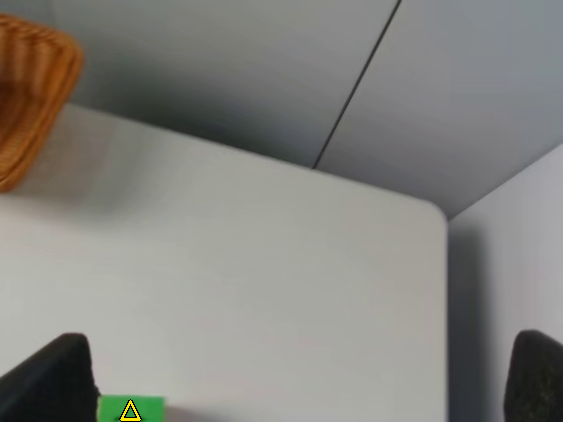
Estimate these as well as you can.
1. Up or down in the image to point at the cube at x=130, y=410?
down
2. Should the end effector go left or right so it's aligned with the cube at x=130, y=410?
left
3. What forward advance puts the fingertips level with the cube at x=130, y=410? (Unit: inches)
10.1 inches
